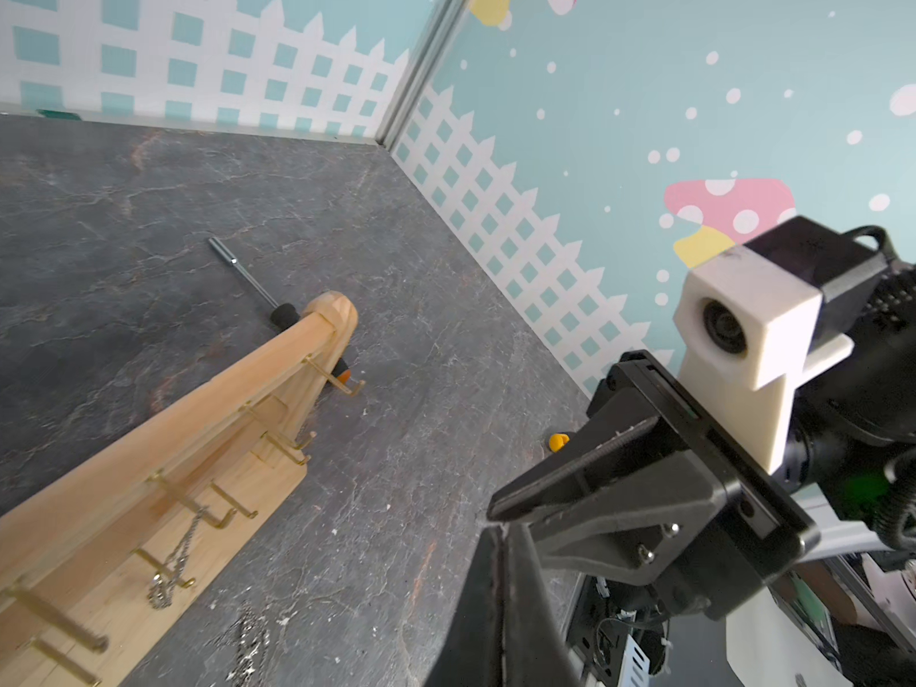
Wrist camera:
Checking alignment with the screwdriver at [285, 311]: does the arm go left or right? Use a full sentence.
The side of the gripper that the screwdriver at [285, 311] is on is the left.

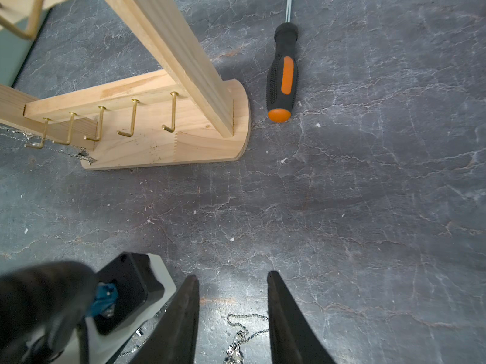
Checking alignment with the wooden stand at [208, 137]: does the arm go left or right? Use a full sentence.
The side of the gripper that the wooden stand at [208, 137] is on is the left.

